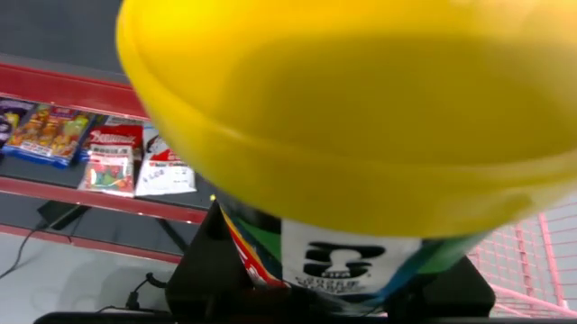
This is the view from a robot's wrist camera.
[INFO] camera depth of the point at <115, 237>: 1032 millimetres
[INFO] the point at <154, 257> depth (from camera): 1028 millimetres
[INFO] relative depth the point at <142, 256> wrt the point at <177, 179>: 341 millimetres
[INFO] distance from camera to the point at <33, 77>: 321 millimetres
